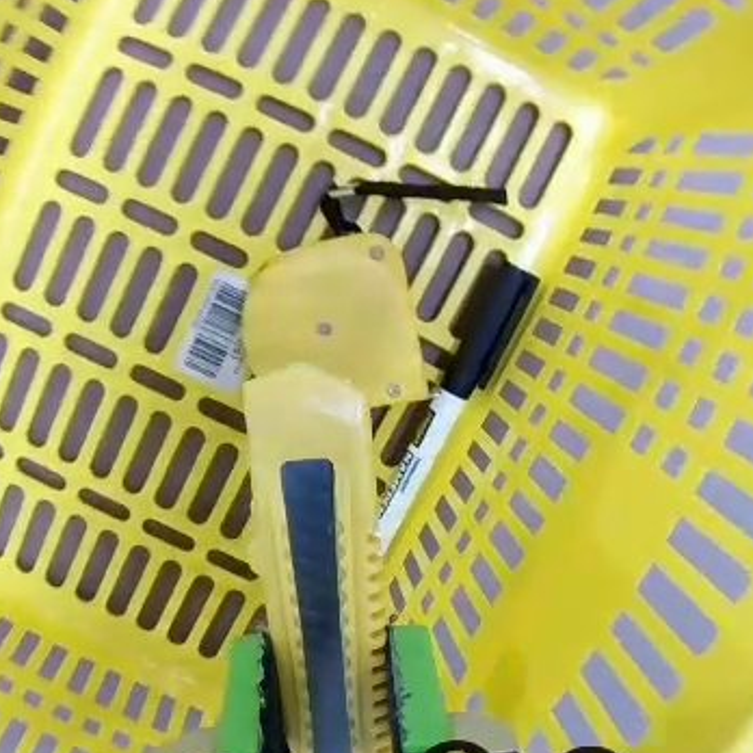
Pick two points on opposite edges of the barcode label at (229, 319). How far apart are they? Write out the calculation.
Real size ≈ 3.7 cm
Opposite edges: (205, 379), (244, 283)
Size in pixels = √((244 − 205)² + (379 − 283)²) = 104 px
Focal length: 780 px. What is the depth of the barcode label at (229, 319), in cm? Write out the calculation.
Depth = focal length × real size / size in pixels = 780 × 3.7 / 104 = 27.8 cm
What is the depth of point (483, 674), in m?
0.202
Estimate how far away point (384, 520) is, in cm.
28.7
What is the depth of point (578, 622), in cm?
17.2
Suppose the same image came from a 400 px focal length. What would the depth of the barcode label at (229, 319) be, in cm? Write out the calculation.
Depth = focal length × real size / size in pixels = 400 × 3.7 / 104 = 14.2 cm
